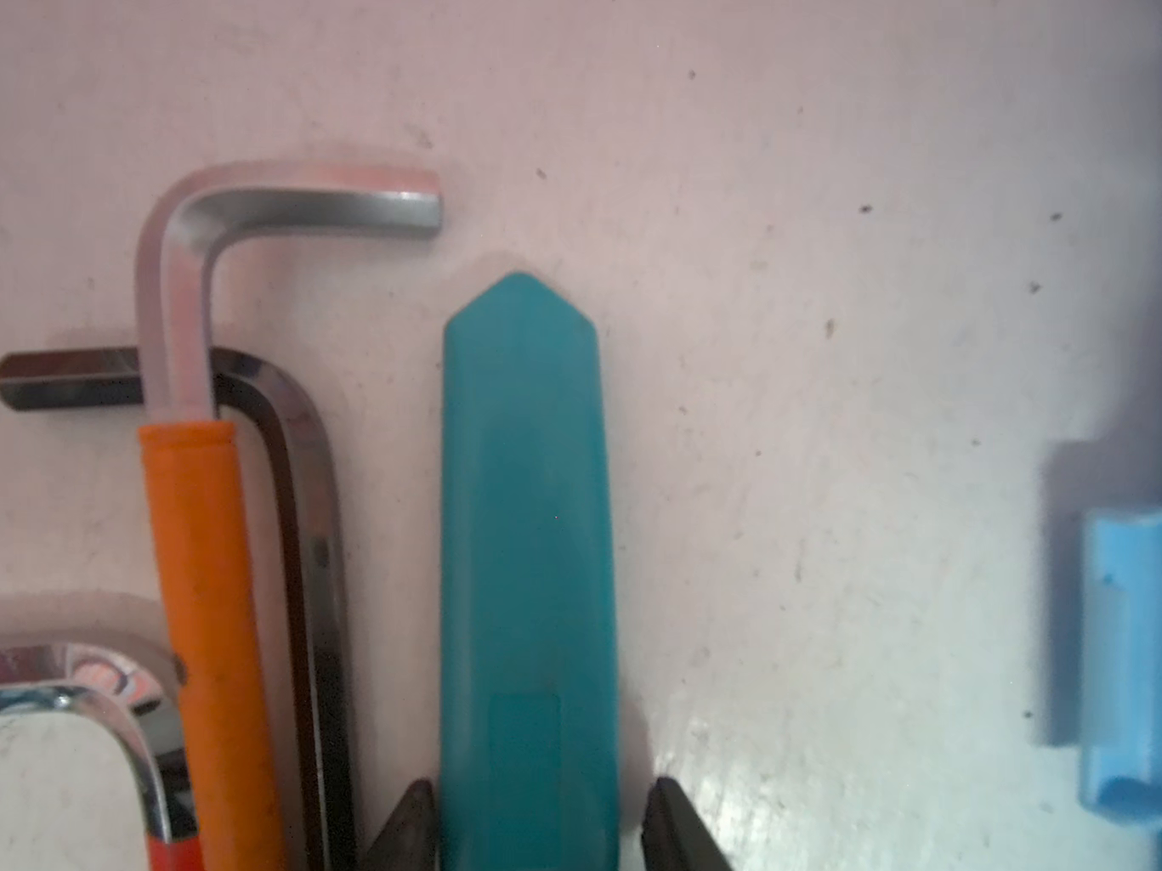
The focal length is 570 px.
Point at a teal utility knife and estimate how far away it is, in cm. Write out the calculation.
Position in the image: (527, 579)
Opposite edges: (442, 648), (615, 640)
Apparent size = sqrt((615 - 442)**2 + (648 - 640)**2) = 173 px
Actual size ~ 2.6 cm
Depth = focal length * actual size / apparent size = 570 * 2.6 / 173 = 8.6 cm
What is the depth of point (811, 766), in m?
0.102
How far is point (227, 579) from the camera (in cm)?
7.9
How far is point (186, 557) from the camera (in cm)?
7.7
